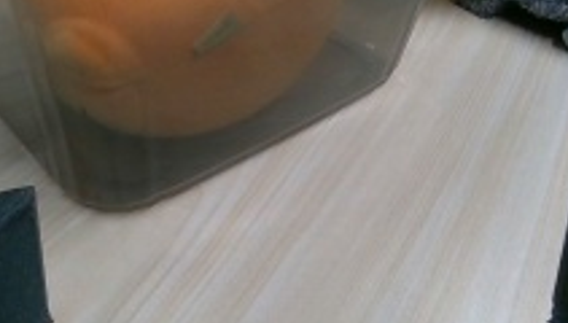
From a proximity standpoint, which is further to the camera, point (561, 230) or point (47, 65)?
point (561, 230)

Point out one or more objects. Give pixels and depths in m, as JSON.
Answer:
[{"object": "bin", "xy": [84, 138], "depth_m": 0.202}, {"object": "plush toy", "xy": [200, 1], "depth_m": 0.186}]

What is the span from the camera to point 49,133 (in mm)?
209

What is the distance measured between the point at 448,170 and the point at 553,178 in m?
0.050

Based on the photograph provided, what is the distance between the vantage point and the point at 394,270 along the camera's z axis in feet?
0.748

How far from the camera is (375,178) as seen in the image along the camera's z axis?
0.873 feet

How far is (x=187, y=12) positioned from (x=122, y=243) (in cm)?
9.3

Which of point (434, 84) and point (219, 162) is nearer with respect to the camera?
point (219, 162)

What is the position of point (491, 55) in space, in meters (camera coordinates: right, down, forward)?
(0.123, -0.063, 0.359)

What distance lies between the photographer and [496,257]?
9.43 inches

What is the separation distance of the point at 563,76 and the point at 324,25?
180 mm

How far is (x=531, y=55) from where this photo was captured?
365 millimetres

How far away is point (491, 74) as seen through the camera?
1.126ft

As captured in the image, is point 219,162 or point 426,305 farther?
point 219,162

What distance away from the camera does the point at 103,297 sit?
0.667 feet

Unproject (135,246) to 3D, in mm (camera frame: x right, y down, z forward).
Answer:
(-57, 33, 222)

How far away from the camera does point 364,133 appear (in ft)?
0.951

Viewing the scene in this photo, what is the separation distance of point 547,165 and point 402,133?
70mm
